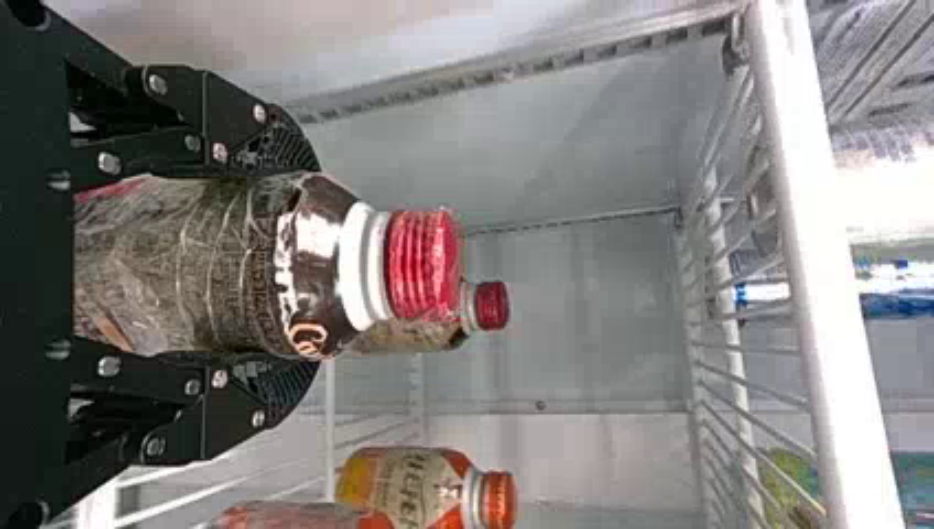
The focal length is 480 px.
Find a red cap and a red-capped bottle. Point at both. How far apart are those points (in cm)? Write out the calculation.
Red cap: at (492, 296), depth ≈ 35.8 cm
Red-capped bottle: at (397, 336), depth ≈ 36.5 cm
Offset across the image ≈ 7.8 cm
Depth offset = 36.5 - 35.8 = 0.7 cm
Total distance = √(offset across the image² + depth offset²) = √(7.8² + 0.7²) = 7.8 cm
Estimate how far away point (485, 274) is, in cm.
52.7
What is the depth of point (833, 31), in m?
0.20
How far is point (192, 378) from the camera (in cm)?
11.2
